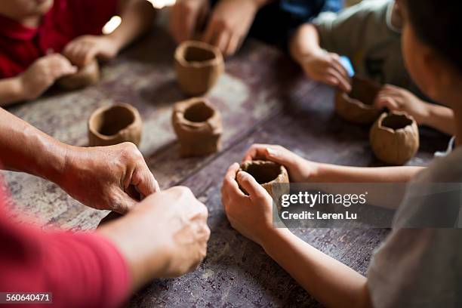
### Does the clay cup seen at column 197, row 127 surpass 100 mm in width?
No

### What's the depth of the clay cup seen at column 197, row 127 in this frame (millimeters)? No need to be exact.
923 mm

